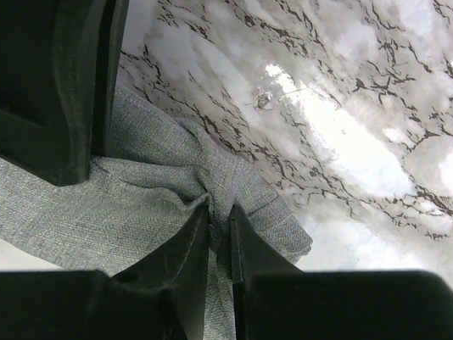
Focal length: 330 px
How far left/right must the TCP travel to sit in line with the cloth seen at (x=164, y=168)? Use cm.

Left by 2.2 centimeters.

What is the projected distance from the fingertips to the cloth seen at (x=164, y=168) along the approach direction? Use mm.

9 millimeters.

